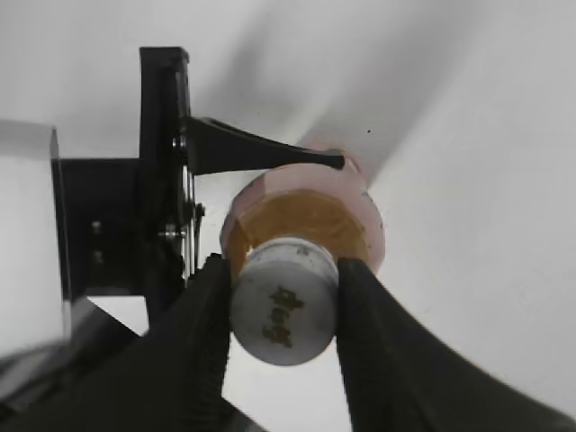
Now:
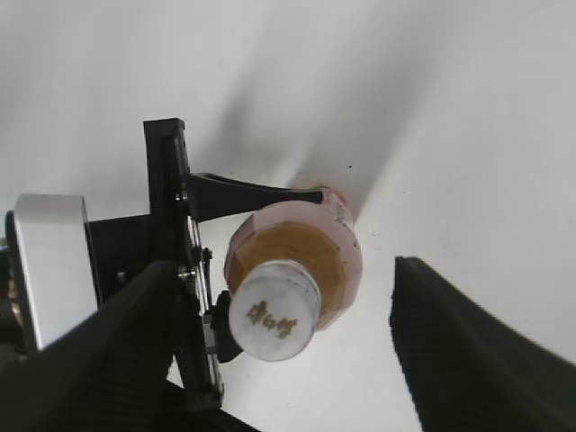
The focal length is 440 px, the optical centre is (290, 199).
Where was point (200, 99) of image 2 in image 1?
[209, 34]
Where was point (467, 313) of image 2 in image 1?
on the gripper
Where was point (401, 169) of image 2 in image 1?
[425, 140]
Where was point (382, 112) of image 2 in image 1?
[412, 73]
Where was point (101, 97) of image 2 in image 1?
[97, 18]
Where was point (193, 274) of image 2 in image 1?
[183, 234]
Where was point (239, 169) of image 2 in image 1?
[245, 119]
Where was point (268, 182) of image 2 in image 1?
[279, 136]
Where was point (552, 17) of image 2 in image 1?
out of view
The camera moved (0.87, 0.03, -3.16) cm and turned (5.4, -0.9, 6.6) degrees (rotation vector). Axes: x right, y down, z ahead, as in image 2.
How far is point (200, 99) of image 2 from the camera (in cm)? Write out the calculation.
Match in image 1: (209, 34)
Lens distortion: small
Corrected for the turn = (209, 34) rotated by (-5.4, 0.9, -6.6) degrees = (203, 90)
Disparity in y = 90 − 99 = -9 px, too small to triangulate
Depth by eye ≈ 36.0 cm
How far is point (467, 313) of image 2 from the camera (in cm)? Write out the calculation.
Match in image 1: it moves with the camera, so can't triangulate
Depth by eye ≈ 8.9 cm
